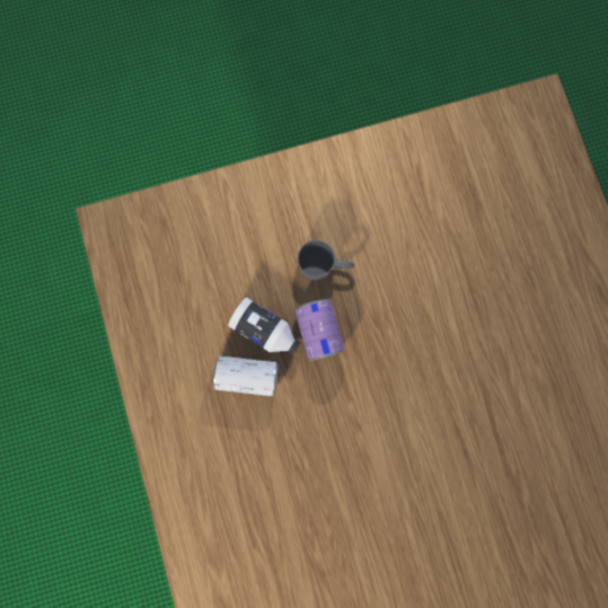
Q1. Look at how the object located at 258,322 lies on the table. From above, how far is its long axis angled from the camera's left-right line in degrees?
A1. 32

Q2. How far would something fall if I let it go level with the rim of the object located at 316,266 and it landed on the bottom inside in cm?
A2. 5.9

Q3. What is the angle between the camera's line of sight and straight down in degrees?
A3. 7

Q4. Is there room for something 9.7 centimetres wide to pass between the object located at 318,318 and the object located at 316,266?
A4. No

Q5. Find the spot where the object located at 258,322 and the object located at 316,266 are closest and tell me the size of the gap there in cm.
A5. 9.9

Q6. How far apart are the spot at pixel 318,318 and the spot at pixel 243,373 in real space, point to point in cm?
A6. 18.0

